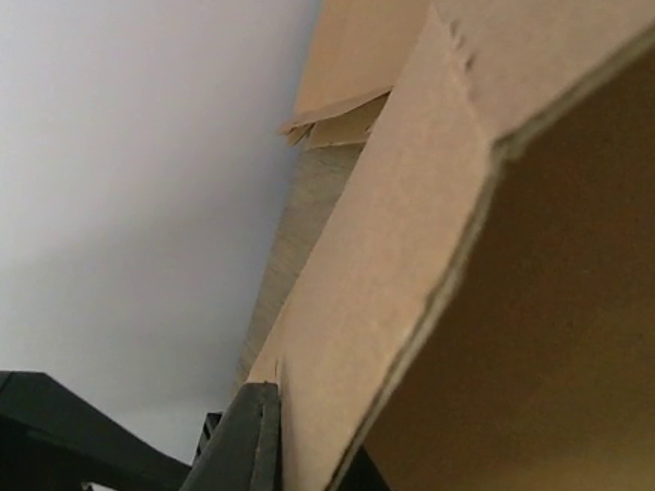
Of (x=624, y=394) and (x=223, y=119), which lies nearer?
(x=624, y=394)

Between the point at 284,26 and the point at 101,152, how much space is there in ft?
0.847

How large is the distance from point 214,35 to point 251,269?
27.9 cm

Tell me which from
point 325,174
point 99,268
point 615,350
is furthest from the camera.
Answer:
point 99,268

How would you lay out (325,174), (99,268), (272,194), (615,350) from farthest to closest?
(272,194), (99,268), (325,174), (615,350)

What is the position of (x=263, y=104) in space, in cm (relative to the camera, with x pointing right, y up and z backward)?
(-7.6, 16.7, -68.1)

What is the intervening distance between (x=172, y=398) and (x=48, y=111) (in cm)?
36.3

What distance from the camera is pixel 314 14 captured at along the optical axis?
0.685m

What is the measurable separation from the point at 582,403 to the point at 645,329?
0.083 ft

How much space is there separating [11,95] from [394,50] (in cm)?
39.5

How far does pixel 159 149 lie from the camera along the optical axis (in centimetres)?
64.3

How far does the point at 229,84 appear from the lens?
0.660 m

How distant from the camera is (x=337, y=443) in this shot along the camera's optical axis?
0.218ft

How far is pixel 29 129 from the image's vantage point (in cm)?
58.5

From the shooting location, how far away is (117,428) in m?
0.160

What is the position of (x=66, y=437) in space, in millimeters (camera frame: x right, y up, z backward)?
(-68, -50, -150)

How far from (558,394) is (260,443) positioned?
0.374 feet

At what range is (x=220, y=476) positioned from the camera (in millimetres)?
63

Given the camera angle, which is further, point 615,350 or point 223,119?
point 223,119

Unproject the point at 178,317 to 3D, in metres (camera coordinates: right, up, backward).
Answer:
(-0.178, -0.085, -0.690)

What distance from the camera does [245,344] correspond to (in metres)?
0.656

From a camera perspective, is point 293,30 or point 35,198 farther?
point 293,30

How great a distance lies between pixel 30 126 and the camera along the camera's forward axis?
58.5 cm
